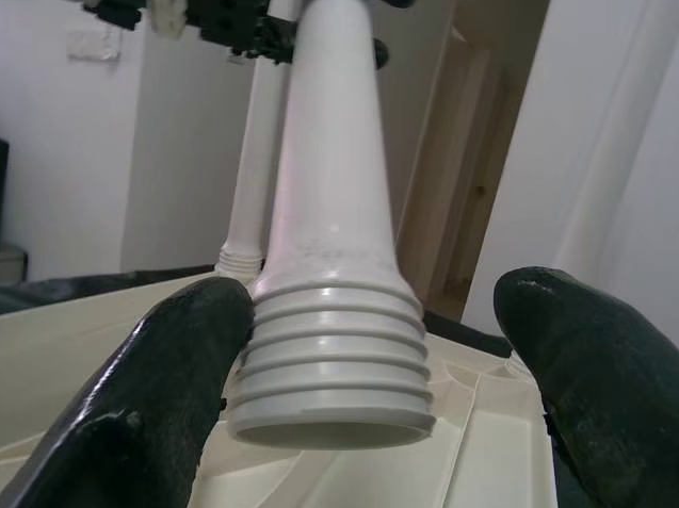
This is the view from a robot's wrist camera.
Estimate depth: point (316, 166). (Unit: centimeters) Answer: Approximately 10.8 cm.
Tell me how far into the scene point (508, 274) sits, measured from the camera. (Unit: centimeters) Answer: About 9.4 cm.
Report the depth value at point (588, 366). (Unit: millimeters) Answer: I'd estimate 69 mm.
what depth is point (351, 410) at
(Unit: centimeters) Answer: About 7.6 cm from the camera.
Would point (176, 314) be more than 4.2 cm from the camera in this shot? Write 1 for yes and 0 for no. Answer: 1
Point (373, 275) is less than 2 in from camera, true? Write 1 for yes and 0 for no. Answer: 0
